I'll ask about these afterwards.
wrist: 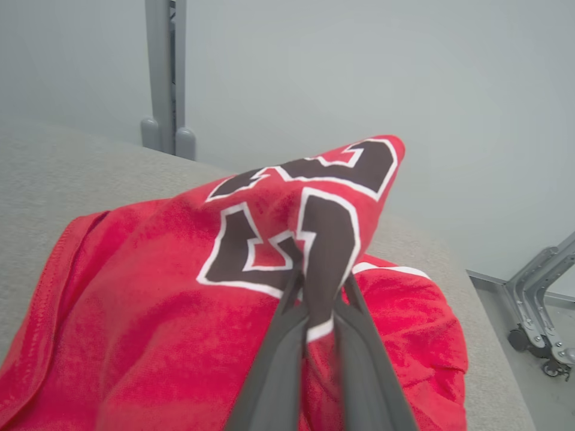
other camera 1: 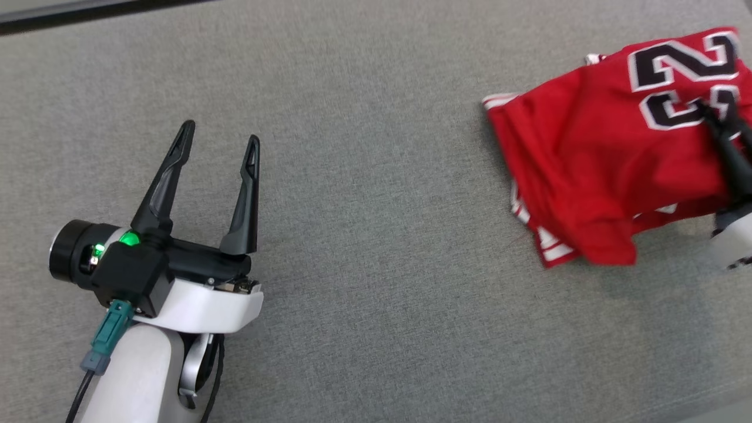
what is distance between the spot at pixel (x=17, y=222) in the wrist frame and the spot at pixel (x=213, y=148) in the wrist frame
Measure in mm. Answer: 492mm.
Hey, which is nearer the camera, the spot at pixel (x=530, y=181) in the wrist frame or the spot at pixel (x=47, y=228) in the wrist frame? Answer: The spot at pixel (x=47, y=228) in the wrist frame.
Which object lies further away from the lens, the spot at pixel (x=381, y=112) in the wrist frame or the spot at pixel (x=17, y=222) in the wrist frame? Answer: The spot at pixel (x=381, y=112) in the wrist frame.
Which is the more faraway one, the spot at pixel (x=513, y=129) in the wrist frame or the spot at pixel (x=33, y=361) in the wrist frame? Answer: The spot at pixel (x=513, y=129) in the wrist frame.
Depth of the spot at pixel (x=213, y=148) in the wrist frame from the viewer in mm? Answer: 694mm.
